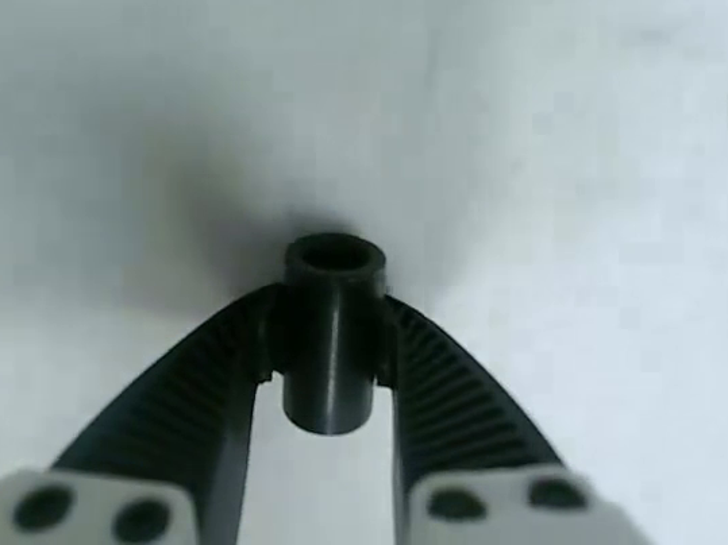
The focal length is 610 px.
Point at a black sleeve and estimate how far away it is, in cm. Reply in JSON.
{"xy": [334, 304], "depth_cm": 12.2}
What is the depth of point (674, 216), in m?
0.146
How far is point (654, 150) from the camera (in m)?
0.139
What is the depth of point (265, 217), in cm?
14.4
